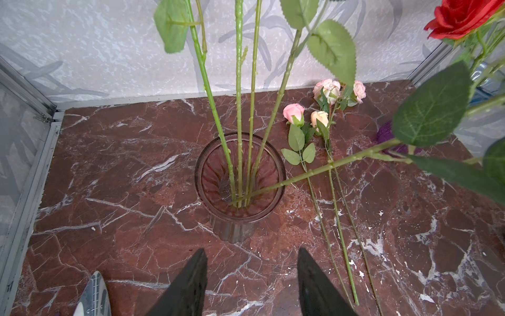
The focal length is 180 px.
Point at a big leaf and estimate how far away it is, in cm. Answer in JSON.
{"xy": [330, 44], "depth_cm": 14.1}
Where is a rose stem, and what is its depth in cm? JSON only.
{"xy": [221, 135], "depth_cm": 19.5}
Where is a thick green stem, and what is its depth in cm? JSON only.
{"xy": [263, 142], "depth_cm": 20.2}
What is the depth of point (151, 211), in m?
0.359
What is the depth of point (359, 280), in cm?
35.0
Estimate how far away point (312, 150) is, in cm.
45.2
